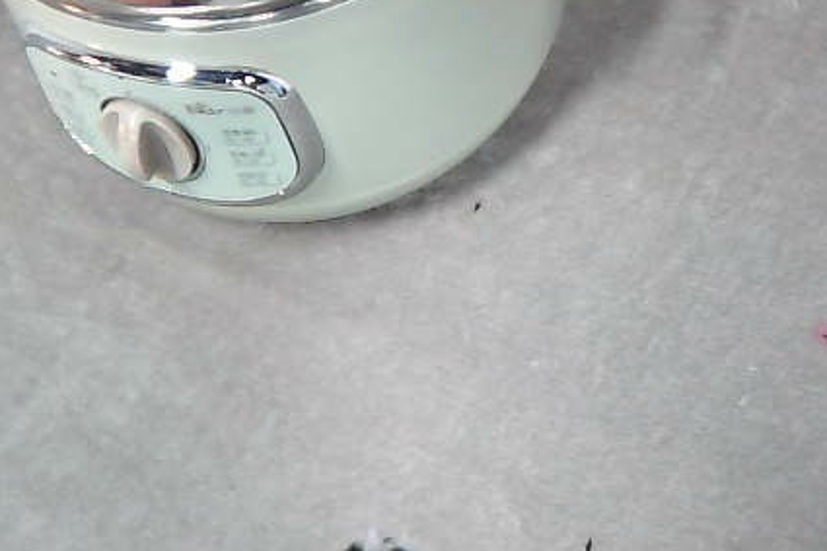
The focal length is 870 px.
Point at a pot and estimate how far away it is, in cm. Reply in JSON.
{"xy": [388, 106], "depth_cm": 33.8}
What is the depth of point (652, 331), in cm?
37.2
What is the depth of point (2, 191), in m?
0.449
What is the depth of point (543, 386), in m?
0.371
